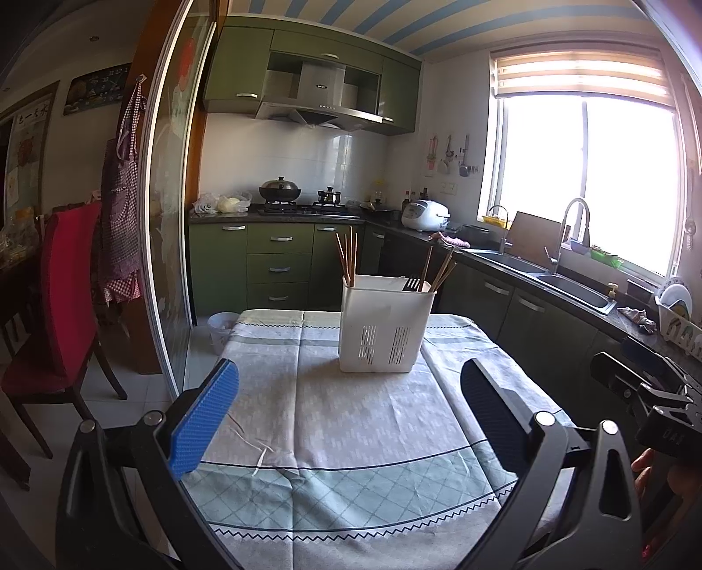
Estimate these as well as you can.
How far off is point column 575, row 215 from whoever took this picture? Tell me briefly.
1.096 m from the camera.

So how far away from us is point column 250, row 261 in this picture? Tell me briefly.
1.749 m, roughly.

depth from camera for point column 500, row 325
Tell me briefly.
Estimated at 1.001 m.

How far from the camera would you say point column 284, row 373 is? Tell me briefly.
Roughly 0.424 m from the viewpoint.

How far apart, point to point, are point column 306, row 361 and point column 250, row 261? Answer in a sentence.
I get 1.452 m.

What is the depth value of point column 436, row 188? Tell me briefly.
Looks like 1.999 m.

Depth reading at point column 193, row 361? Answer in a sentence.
It's about 1.377 m away.

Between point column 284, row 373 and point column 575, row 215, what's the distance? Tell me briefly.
Best guess: 1.652 m.

